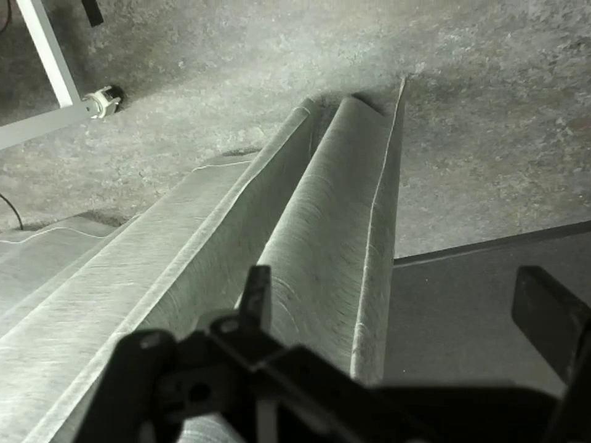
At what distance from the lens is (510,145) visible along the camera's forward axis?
139.3cm

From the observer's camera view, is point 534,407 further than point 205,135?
No

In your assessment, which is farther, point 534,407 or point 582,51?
point 582,51

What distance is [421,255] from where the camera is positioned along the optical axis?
1592 millimetres

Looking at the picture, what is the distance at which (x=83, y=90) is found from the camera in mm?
1661

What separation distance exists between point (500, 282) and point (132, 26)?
1487 millimetres

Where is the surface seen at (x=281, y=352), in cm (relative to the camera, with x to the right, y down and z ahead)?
(-0.3, 2.8, 9.8)

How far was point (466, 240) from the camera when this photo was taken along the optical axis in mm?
1564

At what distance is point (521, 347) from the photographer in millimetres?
1548

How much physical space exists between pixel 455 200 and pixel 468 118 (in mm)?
276

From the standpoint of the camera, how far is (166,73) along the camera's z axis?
1560 millimetres

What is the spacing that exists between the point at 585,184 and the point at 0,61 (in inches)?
79.89

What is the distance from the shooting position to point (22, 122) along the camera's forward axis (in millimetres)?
1213

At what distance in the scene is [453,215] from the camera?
1536 mm

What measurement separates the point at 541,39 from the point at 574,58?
10.9cm

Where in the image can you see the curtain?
(313, 233)

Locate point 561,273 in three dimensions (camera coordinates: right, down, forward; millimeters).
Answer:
(851, 166, 1430)

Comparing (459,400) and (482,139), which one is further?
(482,139)
